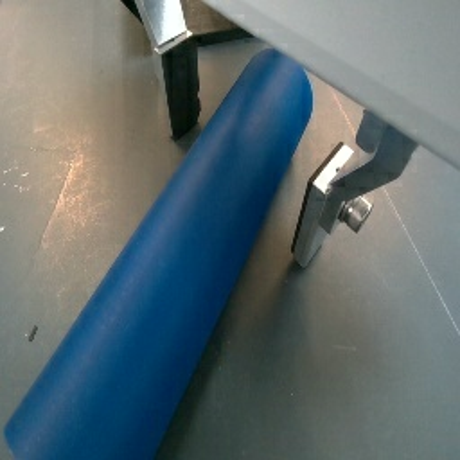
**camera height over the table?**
Approximately 11.8 centimeters

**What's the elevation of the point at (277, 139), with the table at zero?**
Approximately 3.4 centimeters

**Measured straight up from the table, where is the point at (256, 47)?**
Approximately 0.0 centimeters

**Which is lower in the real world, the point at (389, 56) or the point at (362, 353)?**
The point at (362, 353)

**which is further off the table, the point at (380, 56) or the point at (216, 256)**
The point at (380, 56)

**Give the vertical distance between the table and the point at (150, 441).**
Approximately 2.5 centimeters

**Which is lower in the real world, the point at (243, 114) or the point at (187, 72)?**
The point at (187, 72)

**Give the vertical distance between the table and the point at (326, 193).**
Approximately 3.3 centimeters

